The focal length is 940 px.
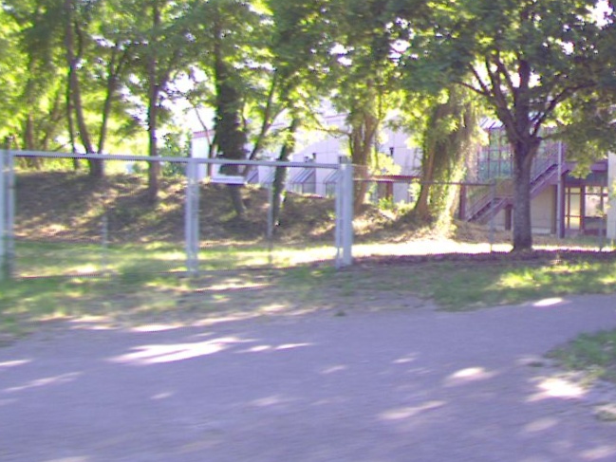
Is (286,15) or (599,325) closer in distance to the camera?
(599,325)

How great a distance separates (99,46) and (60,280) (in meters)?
22.0

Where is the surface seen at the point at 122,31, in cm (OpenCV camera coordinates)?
(-586, -634, 3336)

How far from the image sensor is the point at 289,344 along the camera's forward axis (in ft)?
29.0

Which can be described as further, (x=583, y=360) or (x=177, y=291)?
(x=177, y=291)

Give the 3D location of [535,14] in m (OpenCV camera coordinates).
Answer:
(3.36, -3.13, 13.69)

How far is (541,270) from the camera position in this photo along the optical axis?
14371 mm

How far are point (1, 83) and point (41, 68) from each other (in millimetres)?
3237

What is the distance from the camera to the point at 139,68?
120 feet

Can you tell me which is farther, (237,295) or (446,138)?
(446,138)

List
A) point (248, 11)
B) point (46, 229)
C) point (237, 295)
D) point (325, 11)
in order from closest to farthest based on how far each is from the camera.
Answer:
point (237, 295), point (325, 11), point (248, 11), point (46, 229)

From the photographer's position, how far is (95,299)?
12.0m

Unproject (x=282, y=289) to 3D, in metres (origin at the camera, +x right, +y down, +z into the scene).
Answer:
(-0.29, 0.75, 12.96)

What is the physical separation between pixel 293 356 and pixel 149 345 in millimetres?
1472

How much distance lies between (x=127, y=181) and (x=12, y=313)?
76.4ft

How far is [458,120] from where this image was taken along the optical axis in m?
34.5

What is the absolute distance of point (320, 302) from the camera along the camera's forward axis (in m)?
11.8

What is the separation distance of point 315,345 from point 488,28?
6.42m

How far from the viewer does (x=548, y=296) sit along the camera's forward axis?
11924mm

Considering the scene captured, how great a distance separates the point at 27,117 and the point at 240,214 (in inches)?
622

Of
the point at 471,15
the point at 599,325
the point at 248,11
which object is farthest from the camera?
the point at 248,11

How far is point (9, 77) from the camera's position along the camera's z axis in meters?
37.6

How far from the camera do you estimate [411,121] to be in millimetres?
36301
